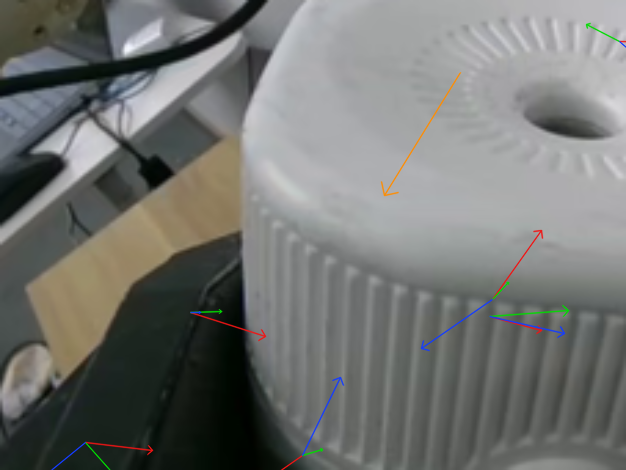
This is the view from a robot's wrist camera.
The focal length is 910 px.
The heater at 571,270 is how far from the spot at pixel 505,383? 1.0 cm
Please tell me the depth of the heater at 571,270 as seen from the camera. 6.0 cm
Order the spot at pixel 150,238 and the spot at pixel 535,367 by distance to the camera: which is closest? The spot at pixel 535,367
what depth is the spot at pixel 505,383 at 6.4 cm
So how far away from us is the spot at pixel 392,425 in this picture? 6.8 cm
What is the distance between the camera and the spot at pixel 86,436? 6.7 cm
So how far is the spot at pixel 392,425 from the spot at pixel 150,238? 61.8 cm
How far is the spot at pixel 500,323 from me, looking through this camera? 6.1 cm
